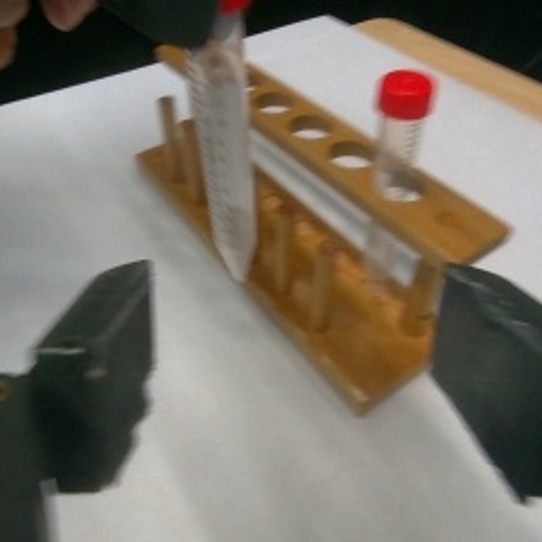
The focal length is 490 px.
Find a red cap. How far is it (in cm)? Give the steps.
Location: (407, 84)
Opposite edges: (379, 91), (431, 98)
Size in the image = sqrt((431 - 379)^2 + (98 - 91)^2) = 52 px
Actual size: about 1.9 cm
Depth = focal length * actual size / size in the image = 490 * 1.9 / 52 = 17.9 cm
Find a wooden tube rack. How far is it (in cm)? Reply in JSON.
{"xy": [360, 328], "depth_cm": 24.9}
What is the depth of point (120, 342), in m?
0.078
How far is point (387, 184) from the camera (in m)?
0.208
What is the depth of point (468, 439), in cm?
22.5
